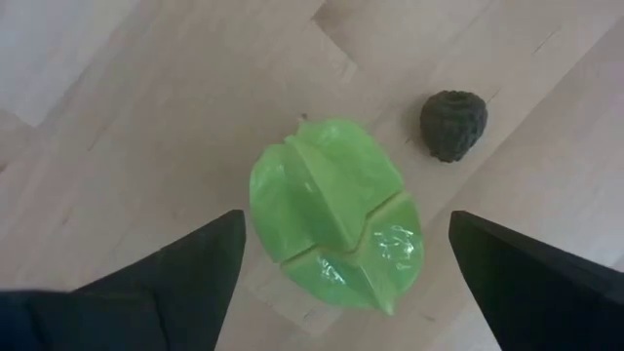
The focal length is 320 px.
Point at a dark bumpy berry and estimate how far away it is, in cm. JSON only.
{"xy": [453, 116], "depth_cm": 11.6}
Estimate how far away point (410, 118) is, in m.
0.129
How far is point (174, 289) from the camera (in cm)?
7.1
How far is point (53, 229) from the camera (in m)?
0.116
